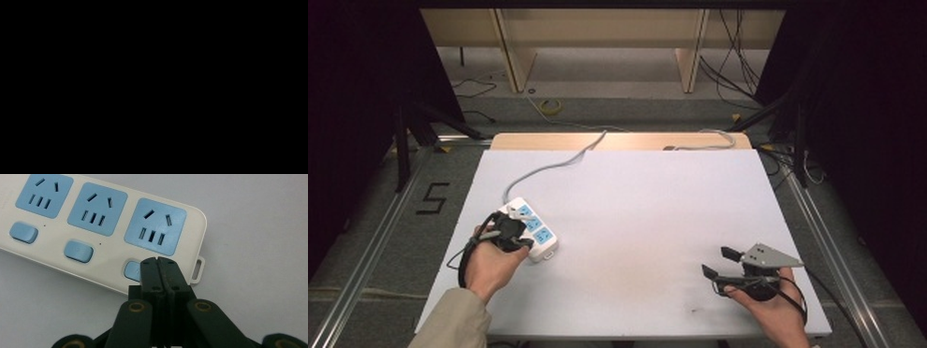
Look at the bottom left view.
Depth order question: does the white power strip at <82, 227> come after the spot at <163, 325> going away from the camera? yes
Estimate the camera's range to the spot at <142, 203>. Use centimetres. 13.8 centimeters
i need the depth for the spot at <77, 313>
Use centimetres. 15.0 centimeters
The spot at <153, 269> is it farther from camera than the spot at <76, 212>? no
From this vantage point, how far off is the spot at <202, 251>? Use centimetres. 16.2 centimeters
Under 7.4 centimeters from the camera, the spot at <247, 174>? no
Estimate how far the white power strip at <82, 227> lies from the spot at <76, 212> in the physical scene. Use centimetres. 1.3 centimeters
